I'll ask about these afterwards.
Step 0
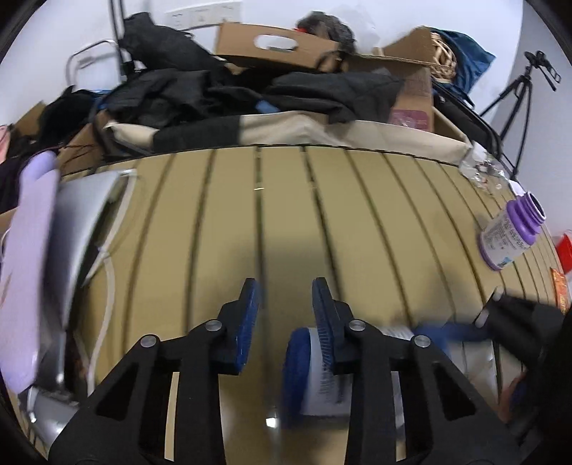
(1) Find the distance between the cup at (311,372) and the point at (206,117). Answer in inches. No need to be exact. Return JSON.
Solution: {"answer_in": 14}
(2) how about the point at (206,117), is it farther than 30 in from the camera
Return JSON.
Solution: {"answer": false}
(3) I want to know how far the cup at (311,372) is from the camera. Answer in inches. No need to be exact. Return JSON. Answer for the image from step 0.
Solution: {"answer_in": 3}
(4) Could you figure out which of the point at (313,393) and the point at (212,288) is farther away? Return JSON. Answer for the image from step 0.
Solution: {"answer": "point at (212,288)"}
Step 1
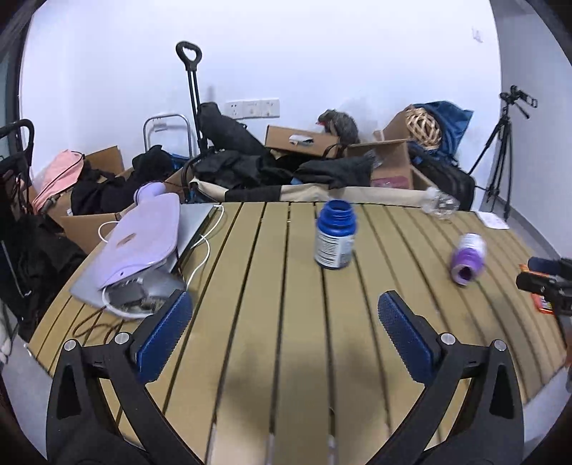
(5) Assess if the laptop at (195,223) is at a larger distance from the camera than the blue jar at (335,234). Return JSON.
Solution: {"answer": true}
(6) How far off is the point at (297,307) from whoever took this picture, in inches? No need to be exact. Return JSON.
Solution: {"answer_in": 11}
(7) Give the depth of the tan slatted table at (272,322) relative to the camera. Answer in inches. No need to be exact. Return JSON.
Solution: {"answer_in": 10}
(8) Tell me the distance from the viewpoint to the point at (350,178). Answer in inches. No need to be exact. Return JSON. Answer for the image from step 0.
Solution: {"answer_in": 10}
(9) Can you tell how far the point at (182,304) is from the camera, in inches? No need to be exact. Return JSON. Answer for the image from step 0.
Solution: {"answer_in": 6}
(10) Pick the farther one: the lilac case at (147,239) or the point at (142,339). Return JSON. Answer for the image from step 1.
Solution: {"answer": "lilac case at (147,239)"}
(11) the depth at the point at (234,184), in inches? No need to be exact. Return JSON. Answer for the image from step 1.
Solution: {"answer_in": 25}
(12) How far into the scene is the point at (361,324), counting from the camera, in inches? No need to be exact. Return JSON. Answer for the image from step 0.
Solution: {"answer_in": 3}
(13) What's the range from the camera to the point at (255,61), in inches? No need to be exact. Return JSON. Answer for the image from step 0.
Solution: {"answer_in": 13}
